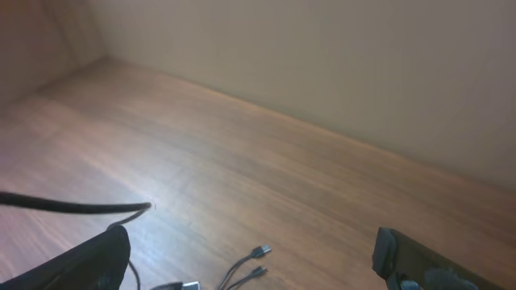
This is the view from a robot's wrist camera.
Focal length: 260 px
From the fingertips, how would one move along the gripper's axes to arrive at the tiny connector at (259, 252)? Use inches. Round it.

0 in right, then 11 in down, then 10 in forward

